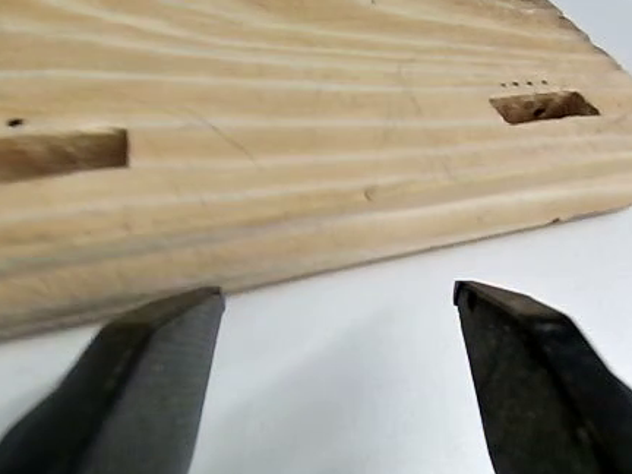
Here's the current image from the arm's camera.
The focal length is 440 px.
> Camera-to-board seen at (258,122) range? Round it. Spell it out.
Twelve centimetres.
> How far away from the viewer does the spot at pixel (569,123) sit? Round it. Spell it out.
Fifteen centimetres.
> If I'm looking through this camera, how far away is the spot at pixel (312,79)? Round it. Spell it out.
Fourteen centimetres.
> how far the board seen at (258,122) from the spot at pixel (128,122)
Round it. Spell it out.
Three centimetres.
